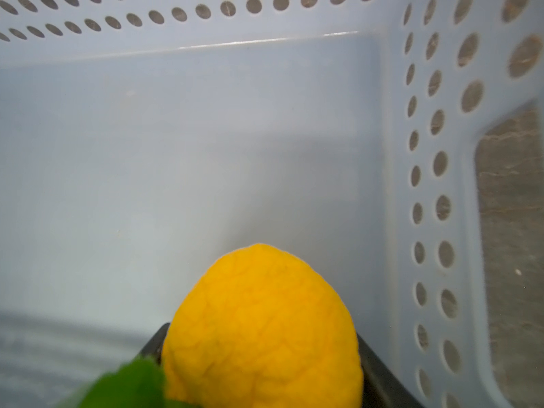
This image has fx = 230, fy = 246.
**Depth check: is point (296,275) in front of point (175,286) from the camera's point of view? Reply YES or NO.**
YES

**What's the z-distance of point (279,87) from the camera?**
13.5 centimeters

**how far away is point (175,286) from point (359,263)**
9.9 centimeters

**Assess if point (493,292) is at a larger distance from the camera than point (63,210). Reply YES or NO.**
NO

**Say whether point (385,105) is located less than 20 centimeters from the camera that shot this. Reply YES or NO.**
YES

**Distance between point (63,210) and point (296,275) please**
15.7 centimeters

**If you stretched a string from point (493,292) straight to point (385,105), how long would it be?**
9.9 centimeters

